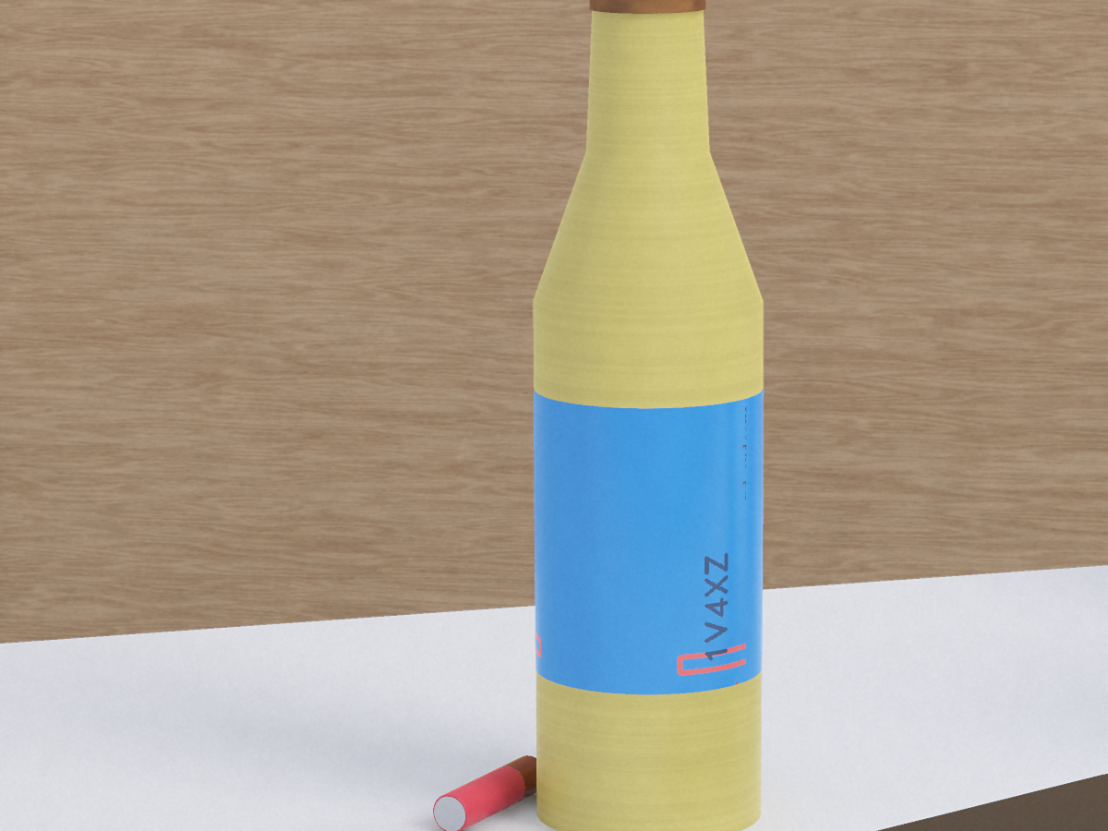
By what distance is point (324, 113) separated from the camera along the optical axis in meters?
4.087

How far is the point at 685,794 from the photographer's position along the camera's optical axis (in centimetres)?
105.6

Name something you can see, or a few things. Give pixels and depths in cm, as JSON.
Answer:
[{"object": "bottle", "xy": [648, 458], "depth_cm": 103.9}]

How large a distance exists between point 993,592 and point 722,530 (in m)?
0.310

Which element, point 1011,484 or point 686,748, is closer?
point 686,748

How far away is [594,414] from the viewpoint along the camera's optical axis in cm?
104.0

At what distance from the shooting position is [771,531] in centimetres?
407.6

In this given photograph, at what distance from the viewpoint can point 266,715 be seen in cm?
118.9

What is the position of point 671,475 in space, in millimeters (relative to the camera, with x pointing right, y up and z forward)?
(30, -15, 1040)

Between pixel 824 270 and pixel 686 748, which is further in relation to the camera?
pixel 824 270

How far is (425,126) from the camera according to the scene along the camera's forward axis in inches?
160.21

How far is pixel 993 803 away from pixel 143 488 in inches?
125.13

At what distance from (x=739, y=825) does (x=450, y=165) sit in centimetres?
302.9

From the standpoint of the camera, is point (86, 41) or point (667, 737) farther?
point (86, 41)

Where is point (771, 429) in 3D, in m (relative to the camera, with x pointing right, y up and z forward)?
(0.217, -0.014, 4.057)

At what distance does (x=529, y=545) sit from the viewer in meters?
4.127

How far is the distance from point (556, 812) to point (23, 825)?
14.1cm

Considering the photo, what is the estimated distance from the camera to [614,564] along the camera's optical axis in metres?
1.045
